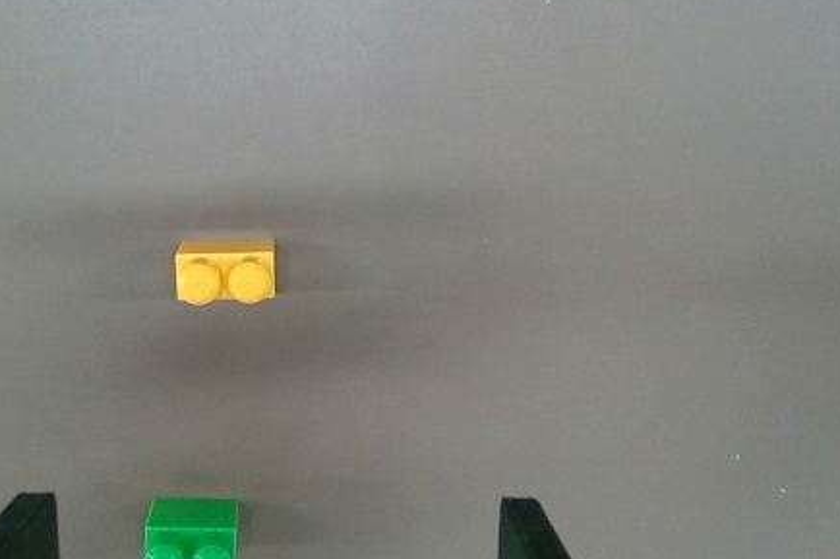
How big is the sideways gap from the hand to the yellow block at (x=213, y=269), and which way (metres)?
0.062 metres left.

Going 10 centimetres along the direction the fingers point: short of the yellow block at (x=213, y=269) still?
Yep.

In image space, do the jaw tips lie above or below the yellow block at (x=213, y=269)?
Below.

